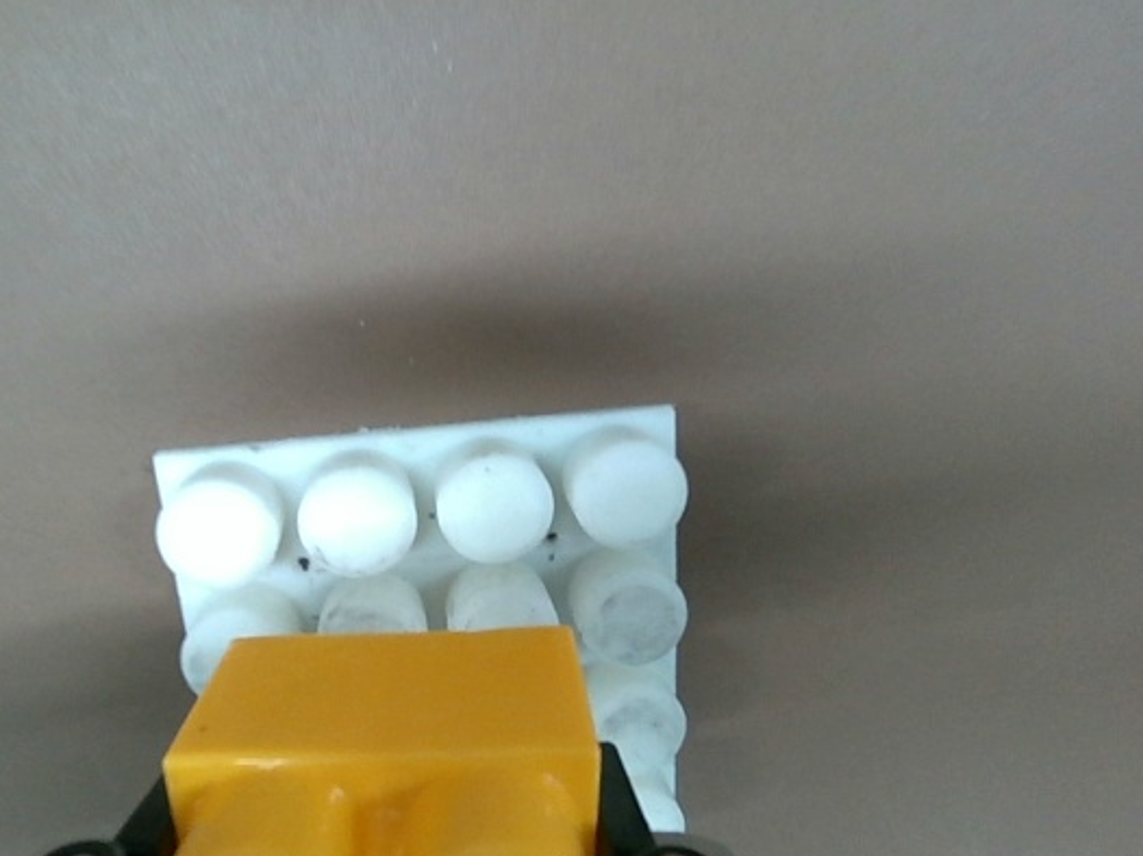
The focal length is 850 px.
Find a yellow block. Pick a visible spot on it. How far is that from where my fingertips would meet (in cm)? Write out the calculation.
Where the fingertips would meet: at (401, 777), depth ≈ 16.4 cm
Yellow block: at (368, 781), depth ≈ 12.0 cm
Ahead = object depth − fingertip depth = 12.0 − 16.4 = -4.4 cm
Right of the fingertips ≈ -0.2 cm
Down from the fingertips ≈ -1.6 cm
Total distance = √(ahead² + right² + down²) = √((-4.4)² + (-0.2)² + (-1.6)²) = 4.7 cm
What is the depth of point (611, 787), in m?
0.14
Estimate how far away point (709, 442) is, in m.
0.22
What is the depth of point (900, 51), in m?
0.20
